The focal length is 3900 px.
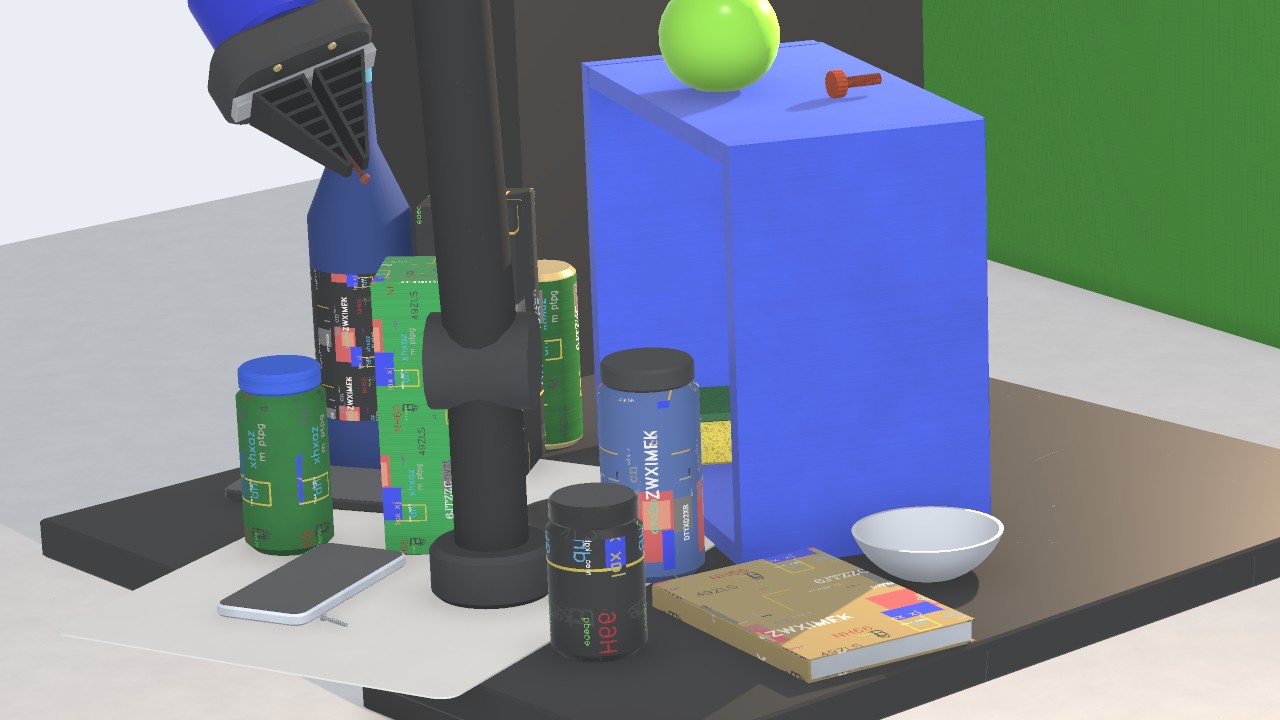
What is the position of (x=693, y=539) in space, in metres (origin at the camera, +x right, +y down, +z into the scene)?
(0.035, 0.119, 2.576)

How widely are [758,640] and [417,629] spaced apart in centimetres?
23.0

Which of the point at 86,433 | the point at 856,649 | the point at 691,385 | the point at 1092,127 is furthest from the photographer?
the point at 1092,127

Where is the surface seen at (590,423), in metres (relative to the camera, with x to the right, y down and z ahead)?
(-0.038, 0.048, 2.954)

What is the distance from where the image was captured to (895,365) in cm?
259.7

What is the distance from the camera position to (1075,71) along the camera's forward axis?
6886 mm

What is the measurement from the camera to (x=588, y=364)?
4.656 metres

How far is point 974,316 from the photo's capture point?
260.7 cm

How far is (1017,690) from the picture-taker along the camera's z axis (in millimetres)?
4989

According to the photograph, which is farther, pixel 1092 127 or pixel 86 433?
pixel 1092 127

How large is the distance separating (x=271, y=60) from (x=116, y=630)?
54.1 cm

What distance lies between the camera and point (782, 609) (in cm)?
247.2

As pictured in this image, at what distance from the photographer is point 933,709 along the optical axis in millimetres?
4934

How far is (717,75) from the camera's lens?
2.665 meters

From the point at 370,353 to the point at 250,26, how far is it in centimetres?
70.6

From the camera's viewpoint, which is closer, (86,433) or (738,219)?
(738,219)

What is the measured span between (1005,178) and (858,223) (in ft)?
15.067
